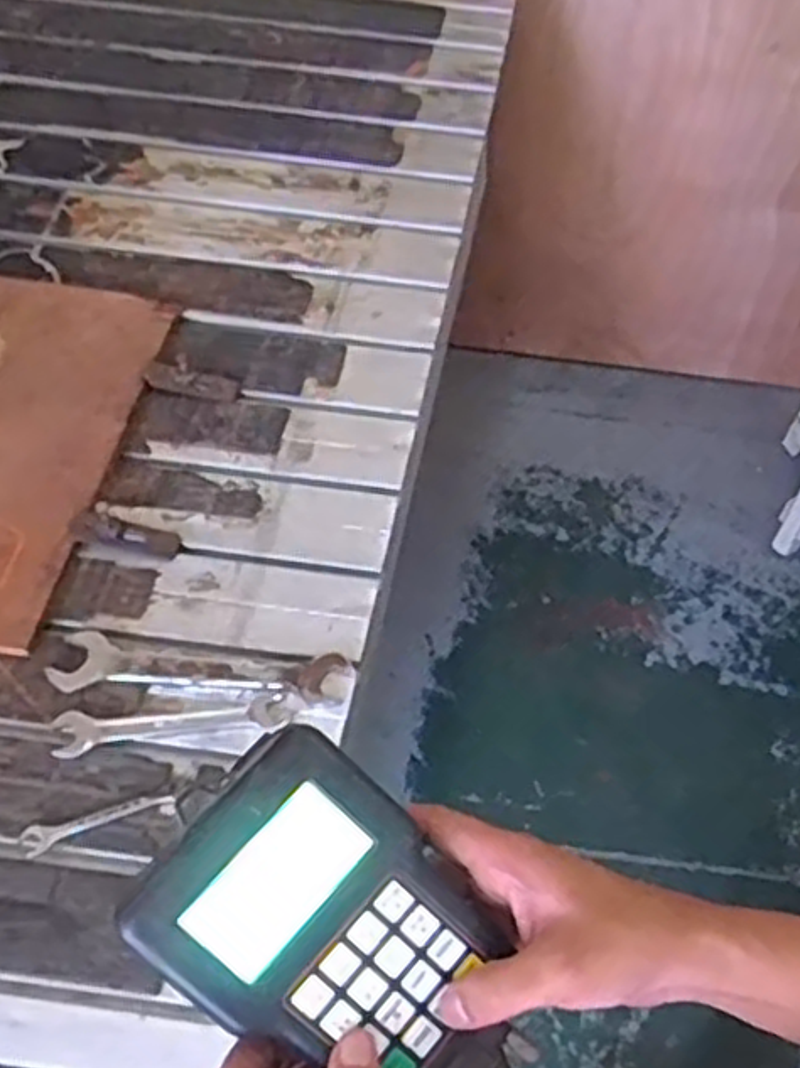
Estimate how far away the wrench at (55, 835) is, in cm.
80.9
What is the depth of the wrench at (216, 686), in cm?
89.2
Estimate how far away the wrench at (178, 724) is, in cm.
86.8
